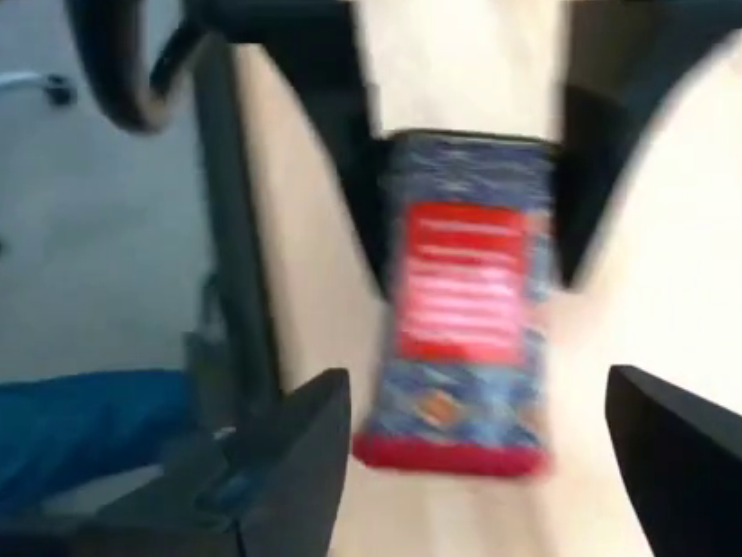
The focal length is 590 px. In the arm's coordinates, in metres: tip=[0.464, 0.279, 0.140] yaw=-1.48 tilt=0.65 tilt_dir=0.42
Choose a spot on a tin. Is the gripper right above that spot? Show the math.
Tin: at (460, 314)
Spot straight below the gripper: (488, 404)
Error right in the image ~ -0.006 m
Error up in the image ~ 0.021 m
Image right, in the arm's axes = (cos(yaw), sin(yaw)) = (cos(-1.48), sin(-1.48)) = (0.091, -0.996)
Image up, in the arm's axes = (-sin(yaw), cos(yaw)) = (0.996, 0.091)
Move = error right * image right + error up * image up = -0.006 * (0.091, -0.996) + 0.021 * (0.996, 0.091) = (0.020, 0.008) m
New position = tip + move = (0.464, 0.279) + (0.020, 0.008) = (0.484, 0.287) m
Length of the move = sqrt(0.020**2 + 0.008**2) = 0.022 m
Lined up (within 0.02 m)? 0.022 >= 0.02, so no
